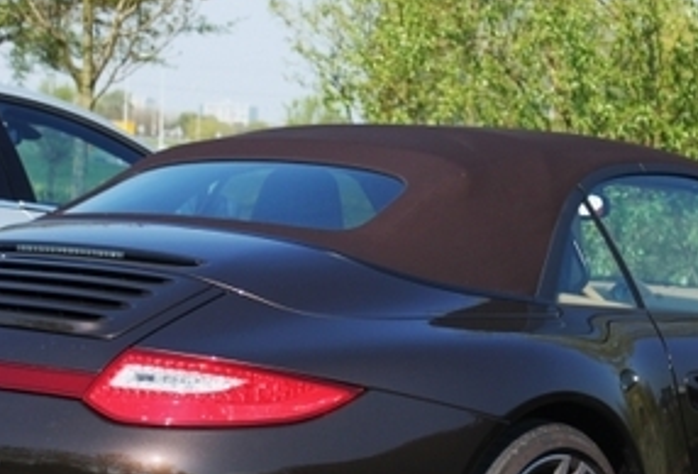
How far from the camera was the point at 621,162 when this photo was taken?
21.3 feet

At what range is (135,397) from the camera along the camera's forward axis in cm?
504

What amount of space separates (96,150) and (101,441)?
497 cm

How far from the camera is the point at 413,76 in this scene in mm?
16448

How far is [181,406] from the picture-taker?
5.02m

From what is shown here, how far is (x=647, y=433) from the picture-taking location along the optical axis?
5.86 m

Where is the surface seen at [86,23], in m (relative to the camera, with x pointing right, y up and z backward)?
(-3.88, 3.16, -35.43)

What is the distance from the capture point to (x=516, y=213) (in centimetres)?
602

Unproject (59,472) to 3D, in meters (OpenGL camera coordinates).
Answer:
(-0.61, -0.50, -5.02)

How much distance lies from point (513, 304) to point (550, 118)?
34.6ft

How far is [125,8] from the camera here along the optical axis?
36.5 metres

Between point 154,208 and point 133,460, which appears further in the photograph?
point 154,208

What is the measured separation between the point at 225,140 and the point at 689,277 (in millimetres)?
1338

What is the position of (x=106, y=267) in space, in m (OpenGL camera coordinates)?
(-0.56, -0.07, -5.51)

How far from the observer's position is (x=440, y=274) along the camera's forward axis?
18.8ft

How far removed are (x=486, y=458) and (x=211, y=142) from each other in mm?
1668

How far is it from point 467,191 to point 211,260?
2.66 feet

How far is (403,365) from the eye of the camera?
5282 millimetres

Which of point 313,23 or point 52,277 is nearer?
point 52,277

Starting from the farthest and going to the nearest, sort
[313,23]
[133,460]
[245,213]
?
1. [313,23]
2. [245,213]
3. [133,460]

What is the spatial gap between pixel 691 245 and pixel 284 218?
1311 millimetres

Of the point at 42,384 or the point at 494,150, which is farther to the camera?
the point at 494,150

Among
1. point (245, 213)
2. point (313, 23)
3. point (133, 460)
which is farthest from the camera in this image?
point (313, 23)
